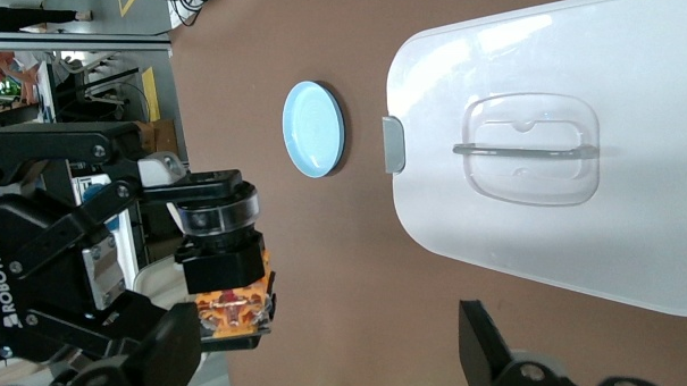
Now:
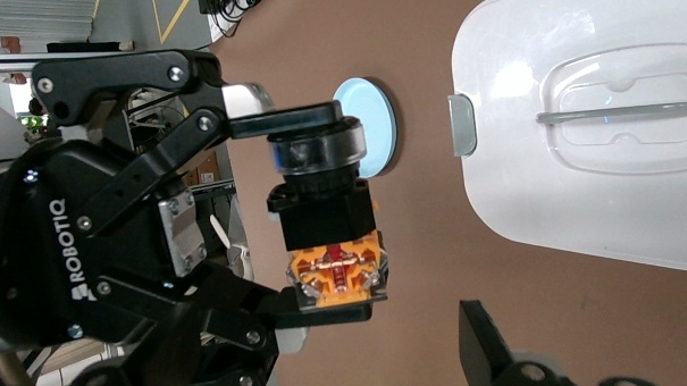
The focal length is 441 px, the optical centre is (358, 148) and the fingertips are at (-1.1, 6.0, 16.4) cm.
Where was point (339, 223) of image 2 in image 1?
[231, 274]
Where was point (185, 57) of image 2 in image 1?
[106, 137]
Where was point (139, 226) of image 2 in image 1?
[64, 269]
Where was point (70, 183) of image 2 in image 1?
[4, 232]
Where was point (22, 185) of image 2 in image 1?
out of view
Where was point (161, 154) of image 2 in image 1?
[85, 214]
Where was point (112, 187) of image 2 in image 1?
[41, 240]
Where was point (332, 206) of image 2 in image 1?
[225, 261]
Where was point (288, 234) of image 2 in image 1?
[190, 281]
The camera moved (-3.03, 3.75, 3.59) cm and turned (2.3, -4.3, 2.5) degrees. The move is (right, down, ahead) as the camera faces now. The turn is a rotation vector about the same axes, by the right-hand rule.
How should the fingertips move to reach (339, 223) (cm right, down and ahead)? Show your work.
Match in image 1: (231, 274)
Lens distortion: small
Without the rotation = (231, 274) rotated by (-2.3, 4.3, -2.5) degrees = (271, 296)
Parallax in y = 296 - 223 = 73 px
Pixels from centre = 296 - 148 = 148 px
Depth = (focal length * move down - pixels from centre * move ahead) / parallax = (441 * 3.75 - 148 * 3.59) / 73 = (1653.75 - 531.32) / 73 = 1122.43 / 73 = 15.4 cm
Right of the camera = (x - centre x) * depth / focal length = (339 - 358) * 15.4 / 441 = -0.7 cm
Down from the camera = (y - centre y) * depth / focal length = (223 - 148) * 15.4 / 441 = 2.6 cm
Offset = (right, down, depth) - fingertips = (-0.7, 2.6, 15.4) - (-1.1, 6.0, 16.4) = (0.4, -3.4, -1.0) cm
Between the fingers? no
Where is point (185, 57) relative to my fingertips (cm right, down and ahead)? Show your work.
Match in image 1: (106, 137)
Lens distortion: small
Without the rotation = (106, 137) rotated by (-2.3, 4.3, -2.5) degrees = (148, 165)
Parallax in y = 165 - 57 = 108 px
Pixels from centre = 165 - 148 = 17 px
Depth = (focal length * move down - pixels from centre * move ahead) / parallax = (441 * 3.75 - 17 * 3.59) / 108 = (1653.75 - 61.03) / 108 = 1592.72 / 108 = 14.7 cm
Right of the camera = (x - centre x) * depth / focal length = (185 - 358) * 14.7 / 441 = -5.8 cm
Down from the camera = (y - centre y) * depth / focal length = (57 - 148) * 14.7 / 441 = -3.0 cm
Offset = (right, down, depth) - fingertips = (-5.8, -3.0, 14.7) - (-1.1, 6.0, 16.4) = (-4.7, -9.0, -1.7) cm
Between the fingers? no
